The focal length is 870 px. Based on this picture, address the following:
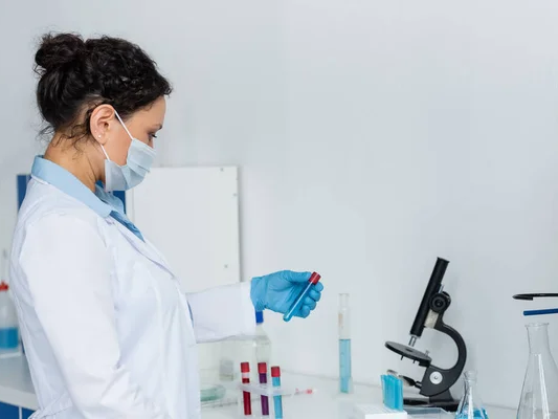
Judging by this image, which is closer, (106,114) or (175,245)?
(106,114)

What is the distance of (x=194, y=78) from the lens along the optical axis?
8.15 feet

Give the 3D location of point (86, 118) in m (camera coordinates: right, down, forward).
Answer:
(-0.32, -0.15, 1.43)

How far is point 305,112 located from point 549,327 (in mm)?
832

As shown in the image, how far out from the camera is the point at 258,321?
2092 millimetres

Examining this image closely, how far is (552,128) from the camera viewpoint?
1.73 metres

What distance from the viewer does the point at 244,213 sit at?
2388 mm

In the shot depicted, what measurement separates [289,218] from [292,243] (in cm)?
7

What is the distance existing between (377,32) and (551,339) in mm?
807

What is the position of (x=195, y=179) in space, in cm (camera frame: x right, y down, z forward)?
(-22, -8, 231)

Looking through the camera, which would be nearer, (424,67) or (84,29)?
(424,67)

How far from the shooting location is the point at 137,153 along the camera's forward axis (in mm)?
1496

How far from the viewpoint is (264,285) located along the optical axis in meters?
1.71

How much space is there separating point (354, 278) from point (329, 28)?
62 centimetres

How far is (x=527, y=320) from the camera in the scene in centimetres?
179

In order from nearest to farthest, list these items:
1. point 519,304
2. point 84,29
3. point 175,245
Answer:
point 519,304
point 175,245
point 84,29

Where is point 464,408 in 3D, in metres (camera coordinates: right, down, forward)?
(0.33, 0.35, 1.55)

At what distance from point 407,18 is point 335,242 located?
57 cm

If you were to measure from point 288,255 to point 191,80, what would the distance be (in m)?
0.60

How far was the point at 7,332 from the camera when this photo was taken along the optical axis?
2.76 m

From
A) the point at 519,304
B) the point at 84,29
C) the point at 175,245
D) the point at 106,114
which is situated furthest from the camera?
the point at 84,29

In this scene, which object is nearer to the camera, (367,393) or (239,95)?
(367,393)

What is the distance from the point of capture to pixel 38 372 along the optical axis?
4.60ft
